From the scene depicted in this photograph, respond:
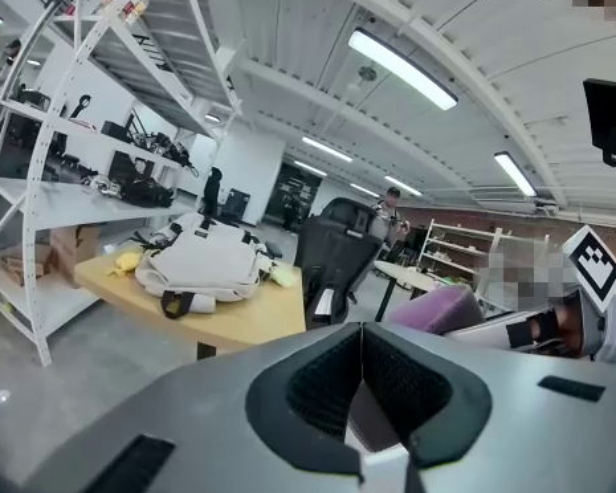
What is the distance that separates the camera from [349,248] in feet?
3.76

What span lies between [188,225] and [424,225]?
506.6 cm

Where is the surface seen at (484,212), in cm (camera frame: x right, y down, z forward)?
(387.1, -69.6, 332.6)

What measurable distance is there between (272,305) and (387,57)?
2.05 meters

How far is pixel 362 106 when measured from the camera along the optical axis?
268.7cm

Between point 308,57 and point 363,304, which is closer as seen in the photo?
point 308,57

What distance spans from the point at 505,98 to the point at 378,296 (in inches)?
135.99

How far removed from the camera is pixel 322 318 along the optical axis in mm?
1167

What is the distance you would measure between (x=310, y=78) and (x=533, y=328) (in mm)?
3556

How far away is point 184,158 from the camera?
183.3cm

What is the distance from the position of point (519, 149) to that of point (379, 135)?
7.432 feet

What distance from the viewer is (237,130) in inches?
206.40

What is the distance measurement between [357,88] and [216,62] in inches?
60.44

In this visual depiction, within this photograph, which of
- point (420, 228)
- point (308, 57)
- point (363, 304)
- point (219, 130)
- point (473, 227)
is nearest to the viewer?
point (308, 57)

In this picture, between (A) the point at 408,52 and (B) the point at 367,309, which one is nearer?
(A) the point at 408,52

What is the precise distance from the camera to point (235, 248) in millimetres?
713

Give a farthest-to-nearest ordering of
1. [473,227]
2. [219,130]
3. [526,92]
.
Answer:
[219,130] → [473,227] → [526,92]

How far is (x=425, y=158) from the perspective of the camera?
3125 millimetres

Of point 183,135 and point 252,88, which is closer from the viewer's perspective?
point 183,135

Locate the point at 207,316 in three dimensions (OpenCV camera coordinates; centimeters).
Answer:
(-23.2, 15.8, 44.8)

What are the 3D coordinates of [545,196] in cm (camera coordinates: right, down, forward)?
(414.6, -80.5, 194.0)

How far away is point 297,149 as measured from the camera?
16.371 feet

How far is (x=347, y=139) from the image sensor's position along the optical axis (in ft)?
13.37
